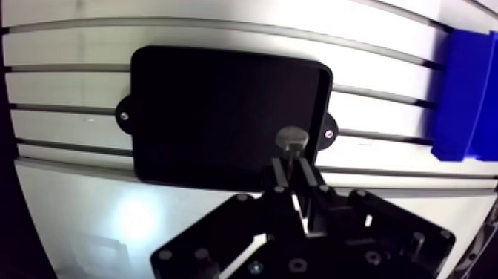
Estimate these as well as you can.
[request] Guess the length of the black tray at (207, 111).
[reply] ~23.2 centimeters.
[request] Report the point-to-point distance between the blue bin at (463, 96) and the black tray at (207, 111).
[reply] ~29.1 centimeters.
